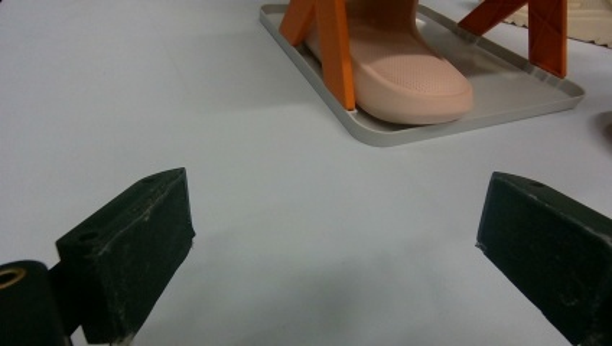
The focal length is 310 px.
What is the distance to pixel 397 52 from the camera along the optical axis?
234 mm

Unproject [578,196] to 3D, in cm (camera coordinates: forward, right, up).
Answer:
(19.7, 17.2, -1.5)

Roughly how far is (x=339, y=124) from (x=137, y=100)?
0.478 feet

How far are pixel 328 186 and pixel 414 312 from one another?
0.078 m

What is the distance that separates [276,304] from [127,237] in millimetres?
82

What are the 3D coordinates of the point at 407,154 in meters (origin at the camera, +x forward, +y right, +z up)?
(0.209, 0.068, 0.012)

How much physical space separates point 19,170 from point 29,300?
0.527 ft

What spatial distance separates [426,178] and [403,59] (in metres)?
0.090

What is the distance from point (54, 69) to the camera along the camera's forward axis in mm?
239

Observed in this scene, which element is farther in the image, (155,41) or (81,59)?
(155,41)

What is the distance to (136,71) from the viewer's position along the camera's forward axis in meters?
0.250

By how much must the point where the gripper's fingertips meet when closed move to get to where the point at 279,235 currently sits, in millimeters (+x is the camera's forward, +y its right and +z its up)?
(41, -23, -23)

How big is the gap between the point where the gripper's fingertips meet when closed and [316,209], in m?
0.056

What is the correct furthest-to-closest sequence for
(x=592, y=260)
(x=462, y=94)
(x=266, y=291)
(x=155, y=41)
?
(x=155, y=41), (x=462, y=94), (x=266, y=291), (x=592, y=260)

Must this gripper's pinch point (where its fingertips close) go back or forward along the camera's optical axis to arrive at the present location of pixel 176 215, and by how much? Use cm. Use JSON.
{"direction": "back", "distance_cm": 2.9}

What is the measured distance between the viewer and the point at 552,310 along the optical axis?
0.071 metres

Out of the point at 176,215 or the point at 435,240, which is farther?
the point at 435,240

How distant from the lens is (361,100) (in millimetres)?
216

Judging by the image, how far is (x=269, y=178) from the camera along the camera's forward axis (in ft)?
0.595

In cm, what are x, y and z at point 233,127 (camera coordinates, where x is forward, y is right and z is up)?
(21.1, -4.9, 3.1)

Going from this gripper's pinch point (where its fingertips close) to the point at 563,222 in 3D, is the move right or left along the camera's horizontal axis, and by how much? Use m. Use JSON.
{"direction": "right", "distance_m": 0.046}

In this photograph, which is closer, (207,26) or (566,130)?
(566,130)

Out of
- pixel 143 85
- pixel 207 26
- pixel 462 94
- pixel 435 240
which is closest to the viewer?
pixel 435 240

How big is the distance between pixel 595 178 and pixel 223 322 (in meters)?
0.253

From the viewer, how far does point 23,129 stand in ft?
0.622

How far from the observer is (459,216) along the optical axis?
17.5 cm

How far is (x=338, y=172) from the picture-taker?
7.50 inches
